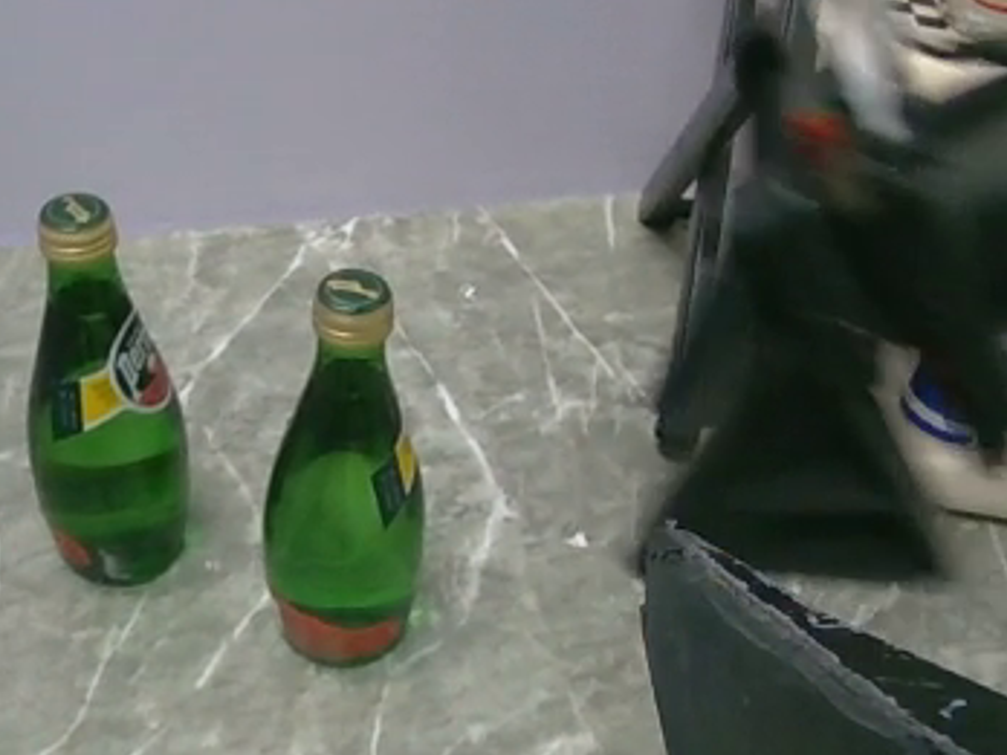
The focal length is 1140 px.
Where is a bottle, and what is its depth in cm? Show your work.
Pixel: (111, 458)
Edges: (30, 396), (169, 383)
Apparent size = sqrt((169 - 30)^2 + (396 - 383)^2) = 140 px
Physical size ≈ 5.5 cm
Distance = focal length * physical size / apparent size = 1140 * 5.5 / 140 = 44.8 cm
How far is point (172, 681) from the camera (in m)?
0.49
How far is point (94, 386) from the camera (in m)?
0.45
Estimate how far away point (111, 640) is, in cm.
50.3
